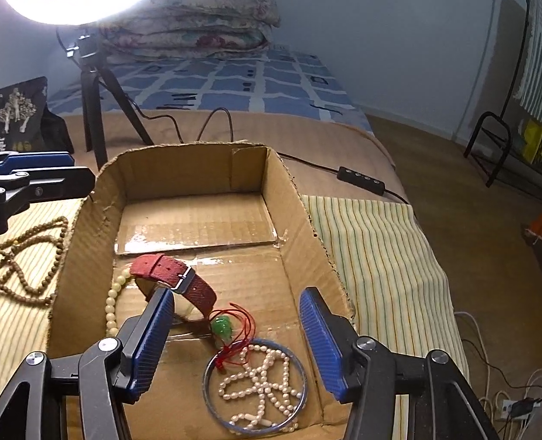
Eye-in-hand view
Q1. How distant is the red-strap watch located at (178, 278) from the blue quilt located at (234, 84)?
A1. 65 centimeters

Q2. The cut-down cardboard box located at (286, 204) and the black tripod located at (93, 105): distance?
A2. 26 centimeters

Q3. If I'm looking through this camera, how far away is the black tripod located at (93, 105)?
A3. 25 centimeters

